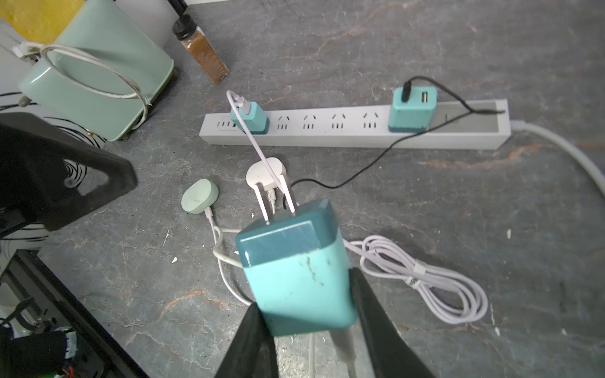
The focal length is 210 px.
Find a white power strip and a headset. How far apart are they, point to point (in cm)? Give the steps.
White power strip: pixel (327, 134), depth: about 30.6 cm
Headset: pixel (199, 196), depth: about 33.4 cm
Offset in the image plane: about 21.5 cm
Depth offset = 33.4 - 30.6 = 2.8 cm
Distance = sqrt(offset in the image plane^2 + depth offset^2) = sqrt(21.5^2 + 2.8^2) = 21.7 cm
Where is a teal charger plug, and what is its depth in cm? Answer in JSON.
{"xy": [294, 258], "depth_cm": 8.3}
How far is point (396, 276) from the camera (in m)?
0.236
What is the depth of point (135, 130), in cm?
46.3
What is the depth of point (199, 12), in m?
0.601
